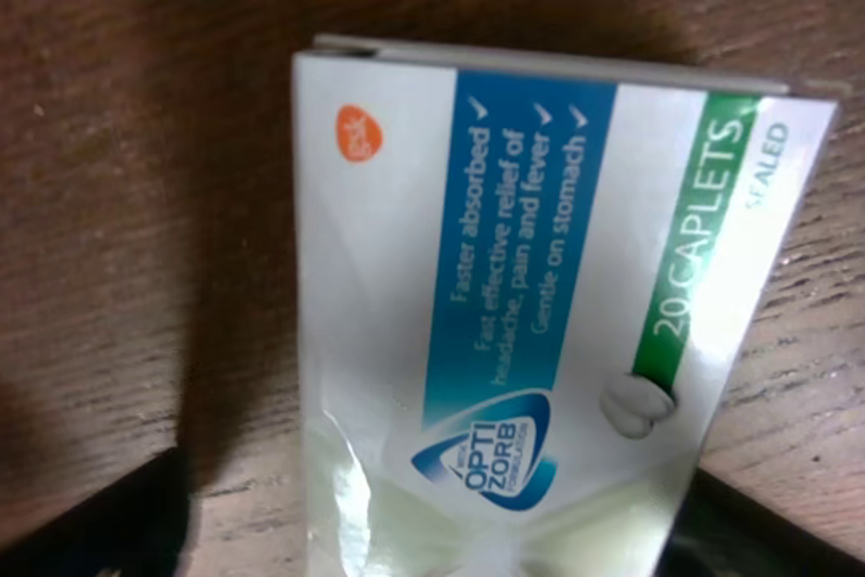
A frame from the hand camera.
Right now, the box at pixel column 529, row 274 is 0.06m from the gripper tips.
